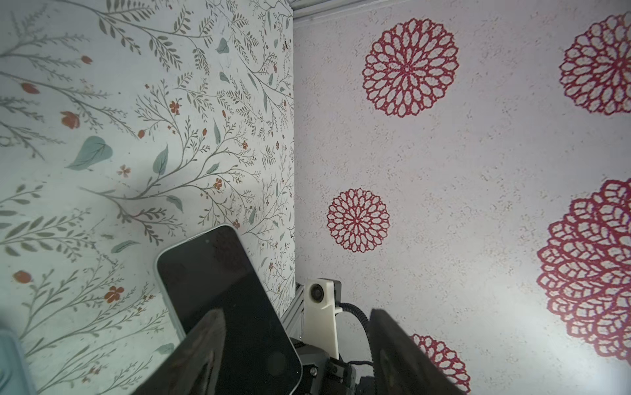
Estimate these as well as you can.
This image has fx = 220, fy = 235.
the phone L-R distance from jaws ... 0.073 m to the left
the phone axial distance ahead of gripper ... 0.078 m
